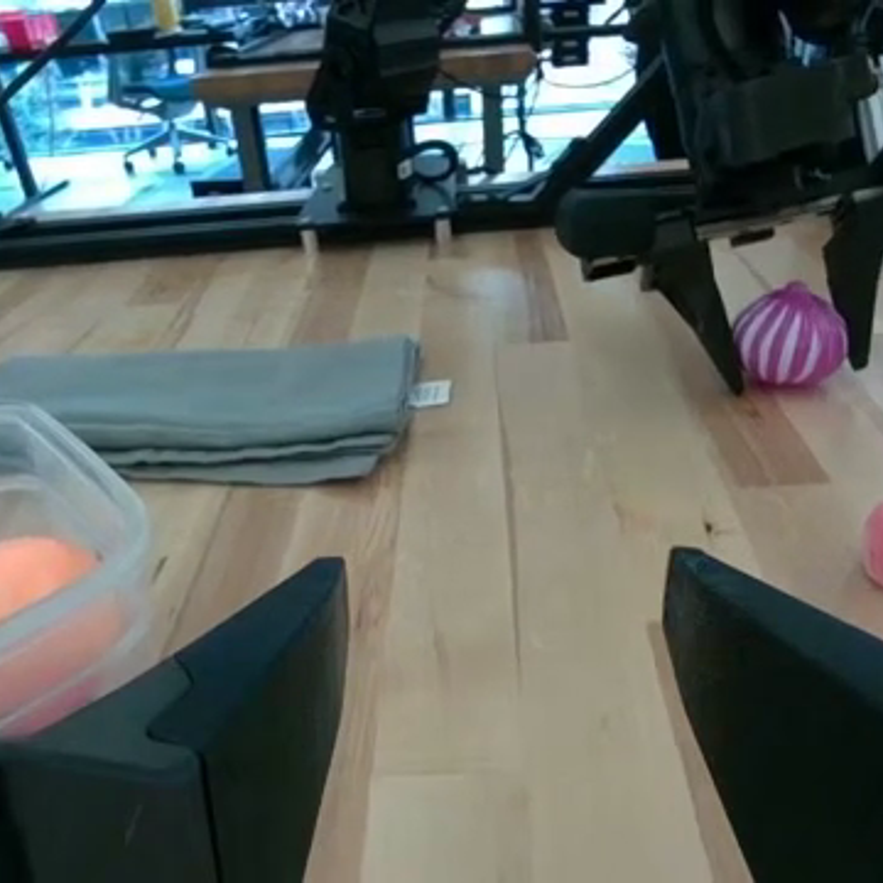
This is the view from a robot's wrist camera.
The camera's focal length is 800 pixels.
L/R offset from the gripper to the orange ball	left by 4.5 inches
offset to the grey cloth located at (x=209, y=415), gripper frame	left by 4.7 inches, then down by 2.5 inches, then forward by 10.9 inches
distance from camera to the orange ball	8.1 inches
